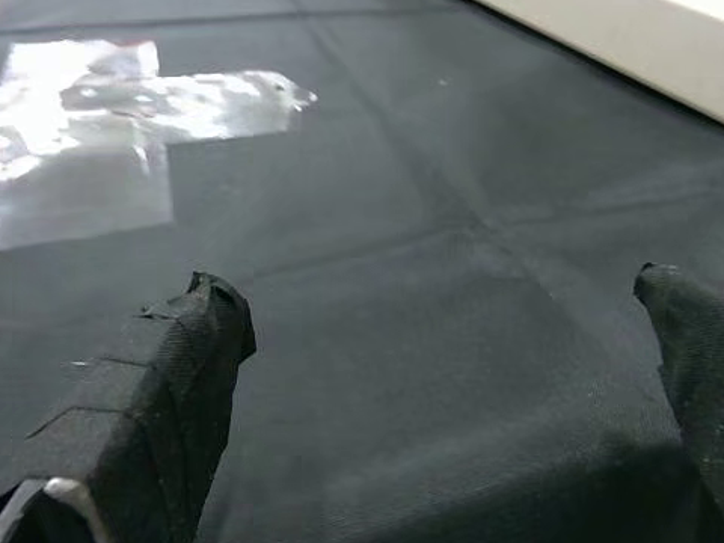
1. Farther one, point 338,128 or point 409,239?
Point 338,128
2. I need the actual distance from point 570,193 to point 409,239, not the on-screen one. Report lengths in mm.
61mm
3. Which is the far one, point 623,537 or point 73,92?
Point 73,92
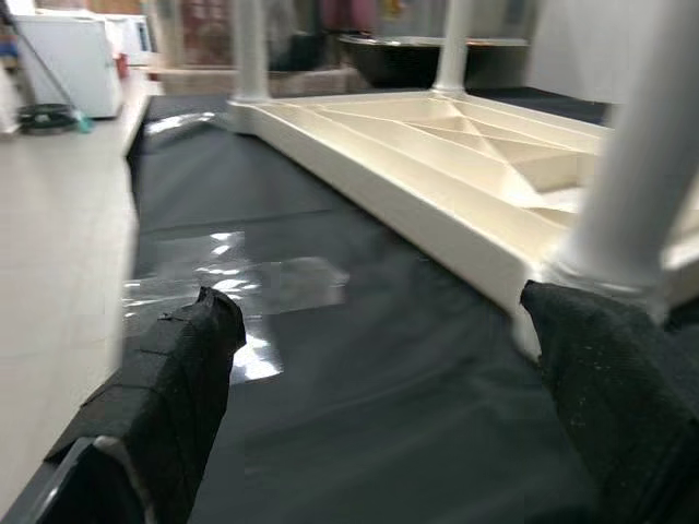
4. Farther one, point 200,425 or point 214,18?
Point 214,18
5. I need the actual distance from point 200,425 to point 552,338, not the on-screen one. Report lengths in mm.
70mm
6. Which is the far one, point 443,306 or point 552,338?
Point 443,306
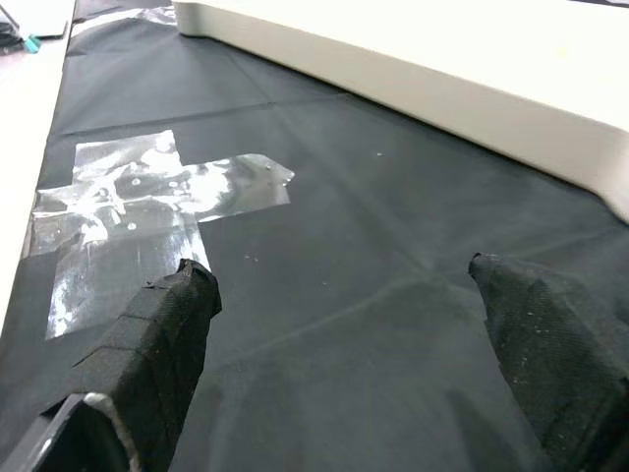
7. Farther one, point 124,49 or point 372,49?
Point 124,49
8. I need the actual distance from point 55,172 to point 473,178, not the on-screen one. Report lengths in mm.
237mm
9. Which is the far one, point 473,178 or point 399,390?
Point 473,178
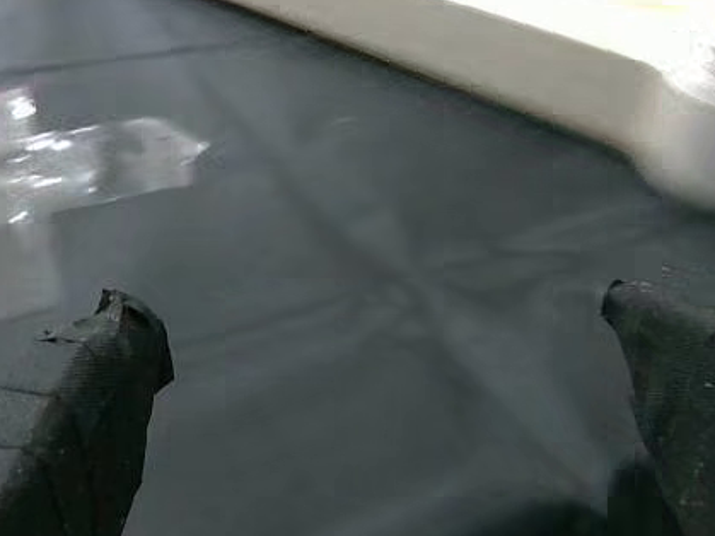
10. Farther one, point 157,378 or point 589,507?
Point 589,507
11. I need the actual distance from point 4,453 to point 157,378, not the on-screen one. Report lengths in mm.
38mm
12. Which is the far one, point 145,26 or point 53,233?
Point 145,26
